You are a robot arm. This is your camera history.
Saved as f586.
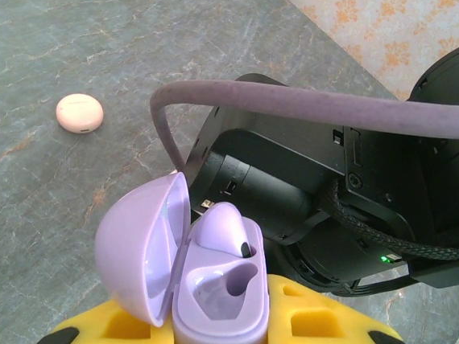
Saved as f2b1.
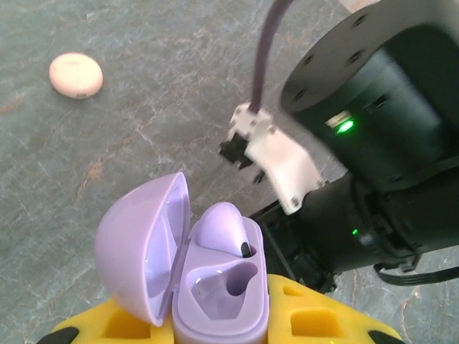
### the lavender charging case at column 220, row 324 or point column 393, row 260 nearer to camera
lavender charging case at column 220, row 324

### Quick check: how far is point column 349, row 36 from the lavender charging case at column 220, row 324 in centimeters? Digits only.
12.5

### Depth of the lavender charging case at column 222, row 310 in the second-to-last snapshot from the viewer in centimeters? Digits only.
6.8

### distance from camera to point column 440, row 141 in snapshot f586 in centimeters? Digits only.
12.6

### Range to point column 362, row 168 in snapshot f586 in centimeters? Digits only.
13.1

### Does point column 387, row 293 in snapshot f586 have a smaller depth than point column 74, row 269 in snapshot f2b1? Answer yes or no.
No.

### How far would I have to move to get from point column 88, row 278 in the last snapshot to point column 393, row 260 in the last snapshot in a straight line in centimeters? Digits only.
21.4

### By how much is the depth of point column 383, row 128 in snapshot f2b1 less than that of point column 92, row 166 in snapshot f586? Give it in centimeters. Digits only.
21.2

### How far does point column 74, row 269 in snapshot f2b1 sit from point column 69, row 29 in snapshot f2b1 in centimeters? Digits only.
26.9

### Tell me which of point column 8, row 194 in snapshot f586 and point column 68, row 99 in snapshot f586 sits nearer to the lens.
point column 8, row 194 in snapshot f586

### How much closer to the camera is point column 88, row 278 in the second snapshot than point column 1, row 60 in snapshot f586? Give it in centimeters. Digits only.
13.0

